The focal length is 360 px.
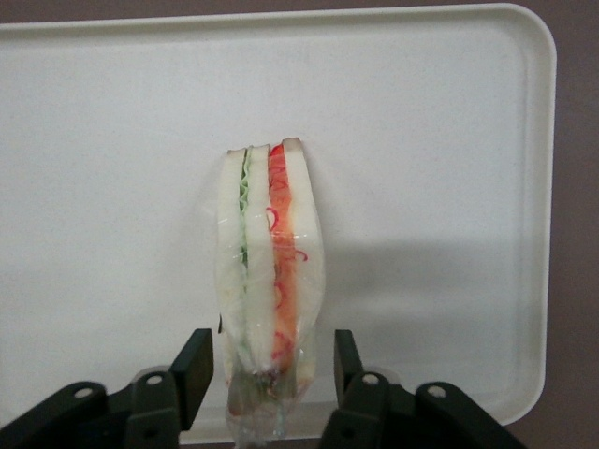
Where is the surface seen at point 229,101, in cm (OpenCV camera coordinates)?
(-4.4, -7.9, 22.2)

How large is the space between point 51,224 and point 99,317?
0.07 meters

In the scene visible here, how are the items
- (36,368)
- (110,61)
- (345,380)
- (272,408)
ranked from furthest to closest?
(36,368), (110,61), (272,408), (345,380)

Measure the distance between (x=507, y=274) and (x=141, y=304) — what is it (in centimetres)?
24.1

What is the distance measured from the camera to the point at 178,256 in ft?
0.77

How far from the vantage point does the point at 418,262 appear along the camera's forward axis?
236 mm

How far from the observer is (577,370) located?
247 mm

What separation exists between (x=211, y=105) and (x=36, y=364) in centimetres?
20.7

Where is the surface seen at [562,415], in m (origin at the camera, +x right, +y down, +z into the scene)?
(0.181, 0.129, 0.251)

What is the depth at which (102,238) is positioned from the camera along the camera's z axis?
23.1 cm

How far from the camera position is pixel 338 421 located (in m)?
0.09

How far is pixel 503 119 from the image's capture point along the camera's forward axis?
226 mm

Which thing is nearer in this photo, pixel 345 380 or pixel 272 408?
pixel 345 380

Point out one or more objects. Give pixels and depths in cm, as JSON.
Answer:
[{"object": "sandwich", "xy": [270, 272], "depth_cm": 15.9}]

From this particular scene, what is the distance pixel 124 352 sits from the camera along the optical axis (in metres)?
0.24

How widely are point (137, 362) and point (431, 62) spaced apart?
270 mm

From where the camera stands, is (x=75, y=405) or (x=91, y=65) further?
(x=91, y=65)

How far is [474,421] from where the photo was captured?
0.308ft
